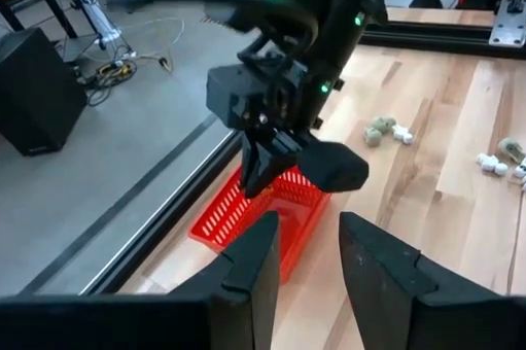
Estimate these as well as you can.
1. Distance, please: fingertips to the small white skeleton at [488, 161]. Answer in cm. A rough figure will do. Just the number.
37
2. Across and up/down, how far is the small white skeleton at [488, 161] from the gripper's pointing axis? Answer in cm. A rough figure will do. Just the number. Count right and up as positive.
24, -7
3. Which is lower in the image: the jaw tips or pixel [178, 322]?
pixel [178, 322]
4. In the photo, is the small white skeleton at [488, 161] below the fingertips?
no
